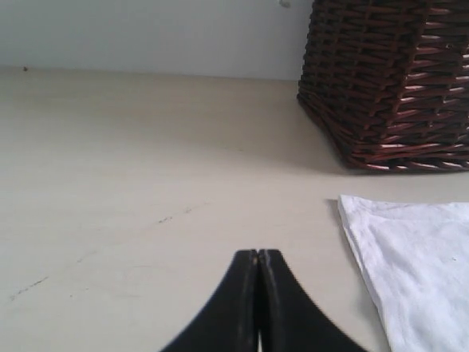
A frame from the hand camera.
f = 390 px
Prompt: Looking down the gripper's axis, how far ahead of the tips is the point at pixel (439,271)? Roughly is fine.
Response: 195 mm

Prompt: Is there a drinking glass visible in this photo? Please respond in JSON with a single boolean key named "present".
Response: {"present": false}

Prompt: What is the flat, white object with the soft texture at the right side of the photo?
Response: It appears to be a piece of white cloth.

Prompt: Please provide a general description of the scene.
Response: The photo shows a mostly bare, pale surface with a few faint dark marks on it. A dark reddish-brown woven item stands at the upper right, and a piece of white cloth lies at the lower right. The dark tip of a gripper is visible at the bottom edge.

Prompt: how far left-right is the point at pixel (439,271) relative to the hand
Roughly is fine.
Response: right by 161 mm

